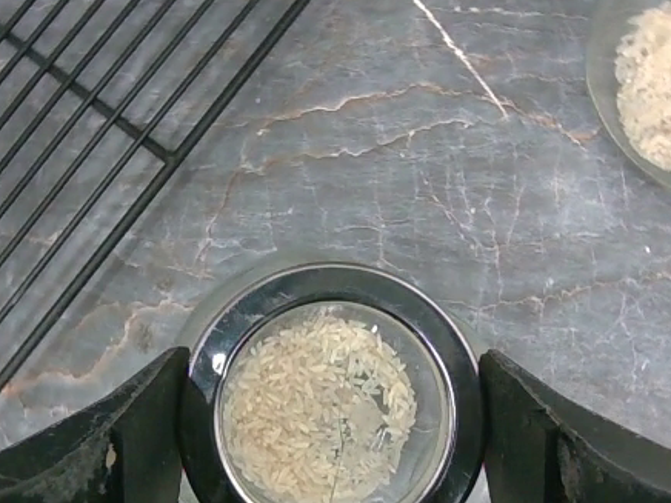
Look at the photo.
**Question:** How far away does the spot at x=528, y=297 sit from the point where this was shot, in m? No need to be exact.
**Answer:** 0.23 metres.

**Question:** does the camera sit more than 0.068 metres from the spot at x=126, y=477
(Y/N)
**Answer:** Y.

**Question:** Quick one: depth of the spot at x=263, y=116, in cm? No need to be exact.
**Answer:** 26 centimetres.

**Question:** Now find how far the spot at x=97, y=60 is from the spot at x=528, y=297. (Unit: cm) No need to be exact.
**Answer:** 21 centimetres.

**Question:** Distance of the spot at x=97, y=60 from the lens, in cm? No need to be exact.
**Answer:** 27 centimetres.

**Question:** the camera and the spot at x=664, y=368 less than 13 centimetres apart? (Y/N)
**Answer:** N.

